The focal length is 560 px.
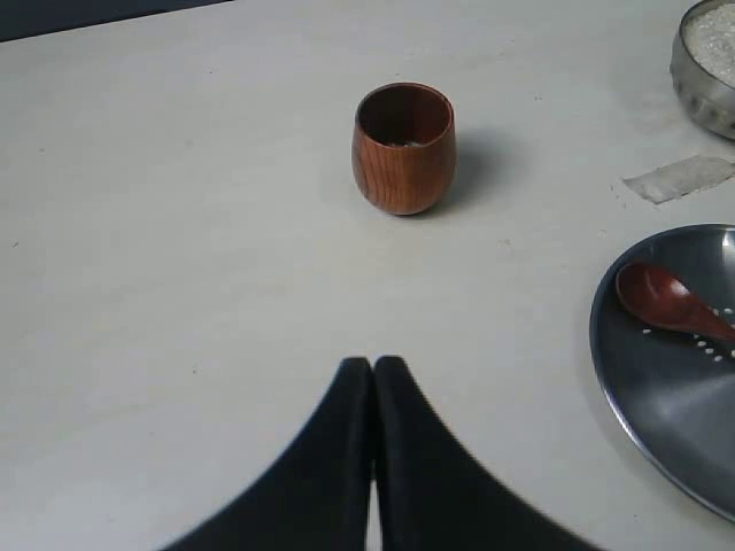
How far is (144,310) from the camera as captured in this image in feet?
1.271

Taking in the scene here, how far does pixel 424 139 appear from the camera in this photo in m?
0.425

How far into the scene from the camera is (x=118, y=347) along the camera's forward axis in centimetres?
37.3

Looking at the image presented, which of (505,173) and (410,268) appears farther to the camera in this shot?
(505,173)

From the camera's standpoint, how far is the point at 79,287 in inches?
15.71

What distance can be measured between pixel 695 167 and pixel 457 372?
0.262 m

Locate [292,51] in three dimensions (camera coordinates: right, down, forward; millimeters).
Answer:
(-70, -190, 542)

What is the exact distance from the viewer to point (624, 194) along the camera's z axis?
435 mm

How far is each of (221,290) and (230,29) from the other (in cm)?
30.1

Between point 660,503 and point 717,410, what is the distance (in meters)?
0.064

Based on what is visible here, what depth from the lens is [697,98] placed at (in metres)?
0.447

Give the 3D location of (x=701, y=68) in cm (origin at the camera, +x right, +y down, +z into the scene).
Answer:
(25.3, -13.7, 43.1)

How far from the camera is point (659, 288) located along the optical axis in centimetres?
36.5

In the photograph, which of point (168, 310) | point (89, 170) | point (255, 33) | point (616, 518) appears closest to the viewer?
point (616, 518)

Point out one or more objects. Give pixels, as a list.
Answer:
- cup [403, 147]

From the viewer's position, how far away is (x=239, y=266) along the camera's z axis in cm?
40.6

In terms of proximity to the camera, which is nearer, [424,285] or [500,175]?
[424,285]

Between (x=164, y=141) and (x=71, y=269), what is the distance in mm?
132
